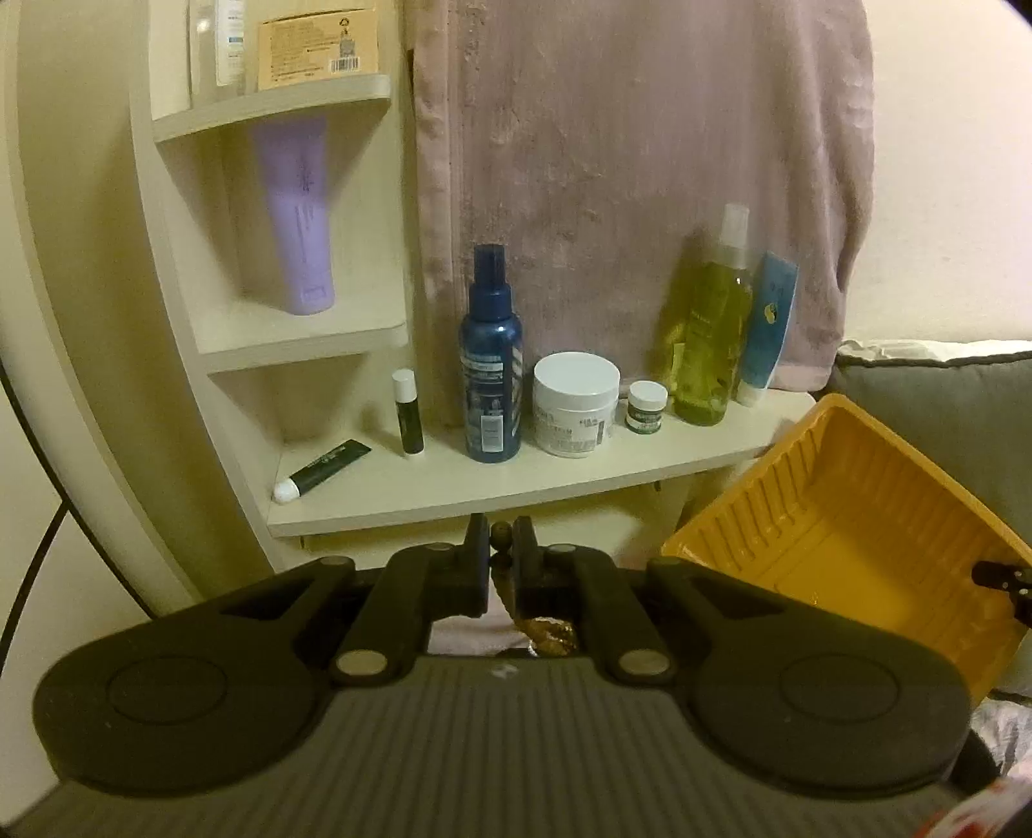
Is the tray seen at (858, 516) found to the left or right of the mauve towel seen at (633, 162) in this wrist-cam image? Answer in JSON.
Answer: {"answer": "right"}
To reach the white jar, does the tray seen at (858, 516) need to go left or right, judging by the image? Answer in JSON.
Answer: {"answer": "left"}
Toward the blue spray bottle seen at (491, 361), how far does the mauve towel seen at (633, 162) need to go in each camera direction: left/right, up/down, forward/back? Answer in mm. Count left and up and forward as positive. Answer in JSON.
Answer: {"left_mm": 96, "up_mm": -139, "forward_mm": 14}
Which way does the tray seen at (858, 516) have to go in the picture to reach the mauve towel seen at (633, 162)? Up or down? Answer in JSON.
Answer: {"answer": "up"}
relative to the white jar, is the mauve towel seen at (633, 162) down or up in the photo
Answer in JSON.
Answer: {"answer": "up"}
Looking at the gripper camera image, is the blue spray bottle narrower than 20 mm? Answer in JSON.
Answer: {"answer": false}
